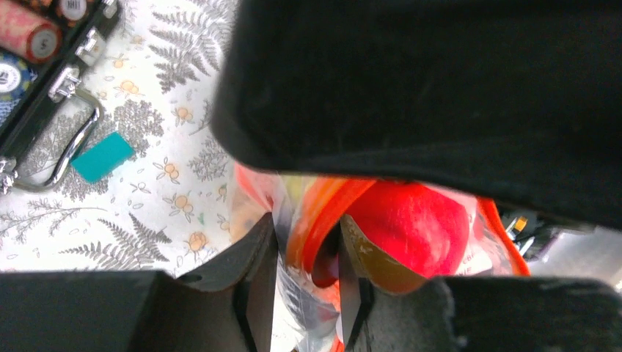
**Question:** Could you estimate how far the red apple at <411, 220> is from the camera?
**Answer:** About 6.5 inches from the camera.

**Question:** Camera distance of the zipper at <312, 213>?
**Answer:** About 5.0 inches.

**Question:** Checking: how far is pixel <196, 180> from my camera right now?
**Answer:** Estimated at 13.1 inches.

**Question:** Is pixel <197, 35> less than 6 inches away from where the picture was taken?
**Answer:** nope

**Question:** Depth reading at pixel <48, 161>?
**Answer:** The camera is 11.8 inches from pixel <48, 161>.

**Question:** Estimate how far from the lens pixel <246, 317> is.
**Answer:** Depth: 2.7 inches.

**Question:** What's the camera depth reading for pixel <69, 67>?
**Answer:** About 11.0 inches from the camera.

